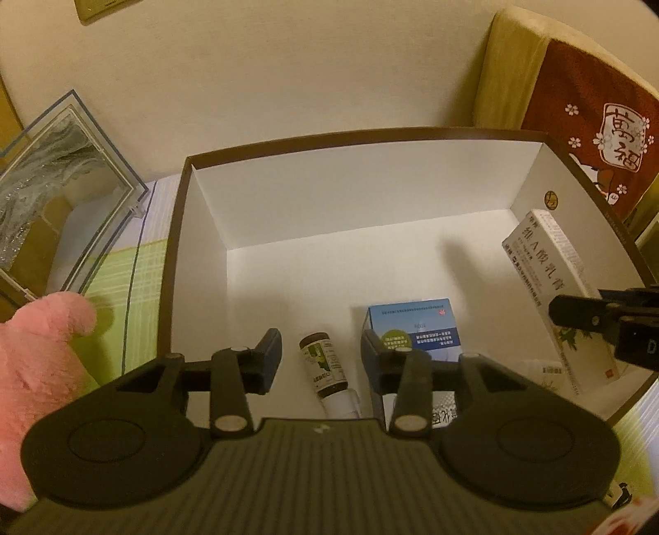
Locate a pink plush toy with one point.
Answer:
(37, 371)

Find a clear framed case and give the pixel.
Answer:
[54, 206]

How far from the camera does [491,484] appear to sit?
0.038m

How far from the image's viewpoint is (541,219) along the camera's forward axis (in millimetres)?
166

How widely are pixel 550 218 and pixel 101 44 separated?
0.453m

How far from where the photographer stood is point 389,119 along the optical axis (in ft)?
1.295

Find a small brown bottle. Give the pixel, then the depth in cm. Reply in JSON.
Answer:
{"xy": [325, 366], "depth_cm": 21.1}

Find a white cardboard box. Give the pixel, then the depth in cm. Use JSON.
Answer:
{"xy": [321, 181], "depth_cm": 24.7}

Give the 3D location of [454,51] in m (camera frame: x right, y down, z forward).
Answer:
(0.179, -0.286, 0.317)

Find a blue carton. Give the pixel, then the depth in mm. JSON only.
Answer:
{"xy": [416, 325], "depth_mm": 209}

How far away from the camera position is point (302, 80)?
1.061 ft

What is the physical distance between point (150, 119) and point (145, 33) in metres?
0.113

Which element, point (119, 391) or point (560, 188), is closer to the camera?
point (119, 391)

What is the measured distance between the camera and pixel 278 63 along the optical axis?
300mm

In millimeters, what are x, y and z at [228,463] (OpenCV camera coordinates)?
(-18, 38, 47)

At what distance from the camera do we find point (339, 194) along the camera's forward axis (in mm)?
263

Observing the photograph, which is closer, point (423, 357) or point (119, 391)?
point (119, 391)

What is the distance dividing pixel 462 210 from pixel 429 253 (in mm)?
72

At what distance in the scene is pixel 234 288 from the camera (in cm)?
27.5

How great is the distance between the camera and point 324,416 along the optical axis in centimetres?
20.7

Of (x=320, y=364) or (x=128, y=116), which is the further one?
(x=128, y=116)

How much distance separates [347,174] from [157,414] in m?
0.224
